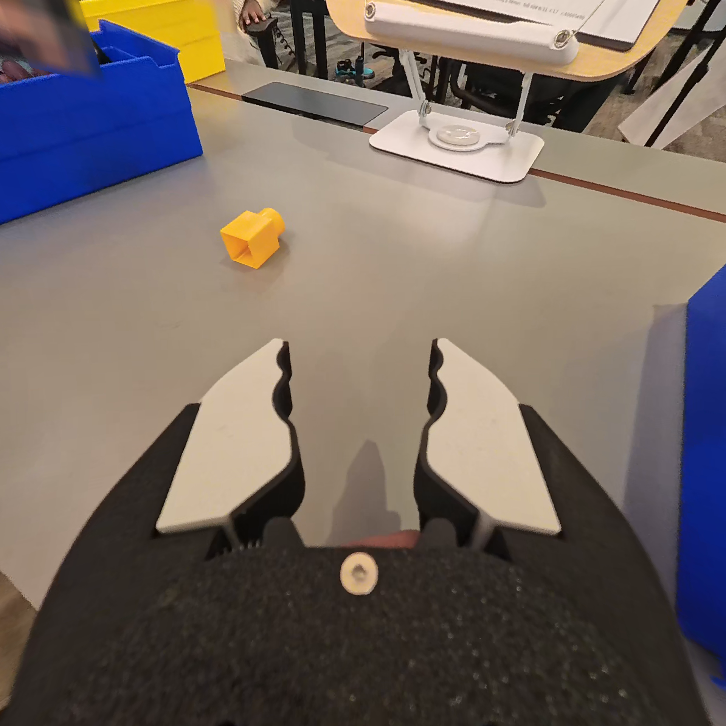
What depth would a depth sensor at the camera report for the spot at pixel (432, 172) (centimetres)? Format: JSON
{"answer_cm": 40.3}
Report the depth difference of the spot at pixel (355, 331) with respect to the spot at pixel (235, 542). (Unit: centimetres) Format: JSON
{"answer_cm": 18.8}
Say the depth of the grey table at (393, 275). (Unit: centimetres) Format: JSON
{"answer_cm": 29.0}
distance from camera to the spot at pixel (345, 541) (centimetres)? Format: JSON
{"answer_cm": 16.8}
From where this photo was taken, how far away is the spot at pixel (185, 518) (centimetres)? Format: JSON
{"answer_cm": 6.0}
